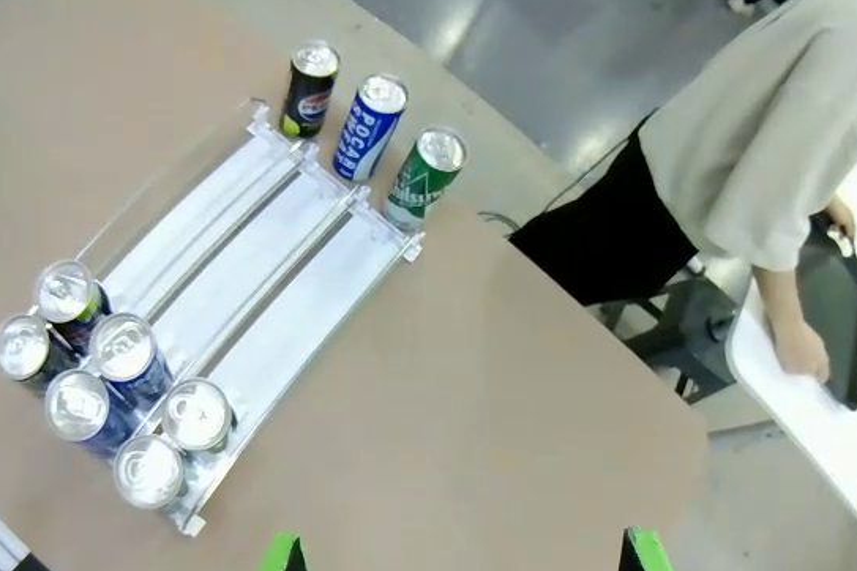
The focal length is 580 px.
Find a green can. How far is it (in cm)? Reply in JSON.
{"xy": [436, 158], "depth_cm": 51.8}
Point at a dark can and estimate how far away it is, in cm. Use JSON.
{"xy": [316, 60], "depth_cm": 50.9}
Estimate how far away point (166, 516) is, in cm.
46.4
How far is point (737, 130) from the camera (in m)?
0.682
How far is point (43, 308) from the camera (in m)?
0.351
